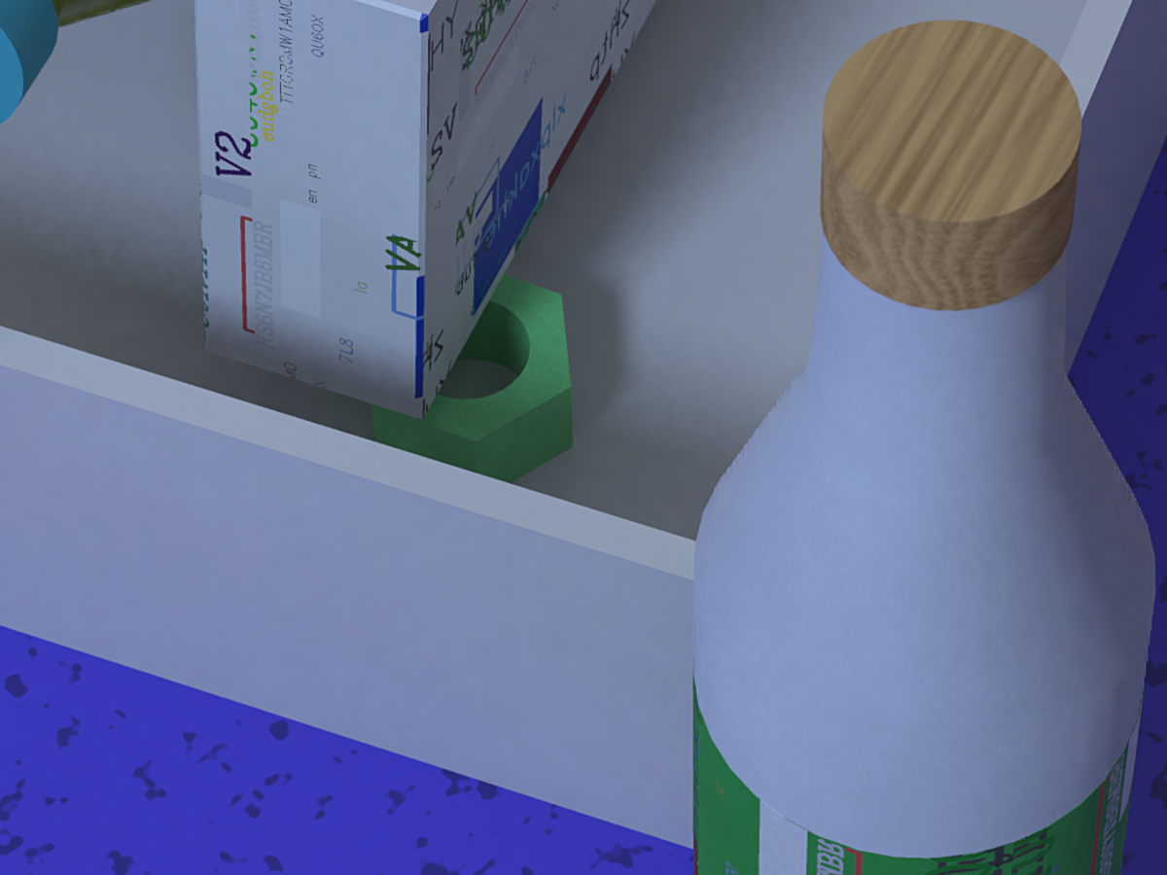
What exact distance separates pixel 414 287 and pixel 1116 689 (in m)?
0.18

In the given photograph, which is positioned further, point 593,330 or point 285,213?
point 593,330

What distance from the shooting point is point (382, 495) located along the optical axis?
31.07 inches

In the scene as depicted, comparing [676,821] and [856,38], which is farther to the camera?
[856,38]

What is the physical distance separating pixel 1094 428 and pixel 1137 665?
0.109ft

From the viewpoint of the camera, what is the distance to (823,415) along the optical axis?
661 millimetres

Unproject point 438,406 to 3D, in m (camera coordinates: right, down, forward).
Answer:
(-0.023, -0.005, 0.862)

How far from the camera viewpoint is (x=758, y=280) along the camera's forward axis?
0.90 m

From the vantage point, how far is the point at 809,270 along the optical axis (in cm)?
89.8

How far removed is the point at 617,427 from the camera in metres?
0.88

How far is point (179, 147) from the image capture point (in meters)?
0.92

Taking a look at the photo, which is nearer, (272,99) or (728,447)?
(272,99)

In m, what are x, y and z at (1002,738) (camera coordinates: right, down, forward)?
(0.053, 0.038, 0.683)

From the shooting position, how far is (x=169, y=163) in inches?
35.96

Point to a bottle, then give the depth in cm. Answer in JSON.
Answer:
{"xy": [927, 512], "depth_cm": 66.1}

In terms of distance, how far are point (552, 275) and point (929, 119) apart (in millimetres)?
277

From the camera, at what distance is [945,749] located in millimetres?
682

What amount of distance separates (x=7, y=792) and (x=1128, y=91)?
8.26 inches
